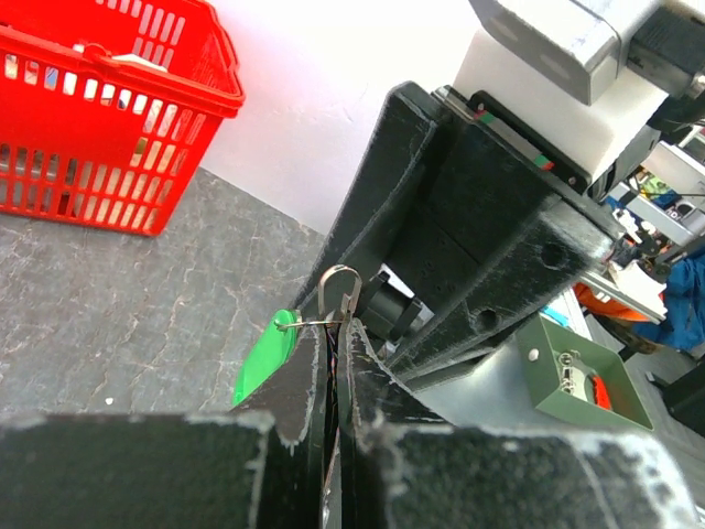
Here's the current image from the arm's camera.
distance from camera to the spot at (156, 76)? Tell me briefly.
Roughly 18.0 inches from the viewpoint.
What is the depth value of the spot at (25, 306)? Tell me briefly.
18.9 inches from the camera.
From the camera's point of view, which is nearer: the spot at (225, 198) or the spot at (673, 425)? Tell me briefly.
That's the spot at (225, 198).
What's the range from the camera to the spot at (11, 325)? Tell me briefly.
18.1 inches, roughly.
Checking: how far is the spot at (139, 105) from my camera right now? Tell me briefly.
It's about 19.1 inches away.
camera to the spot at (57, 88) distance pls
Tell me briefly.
Looks like 17.6 inches.
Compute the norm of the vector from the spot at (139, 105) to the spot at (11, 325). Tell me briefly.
Estimated: 10.1 inches.
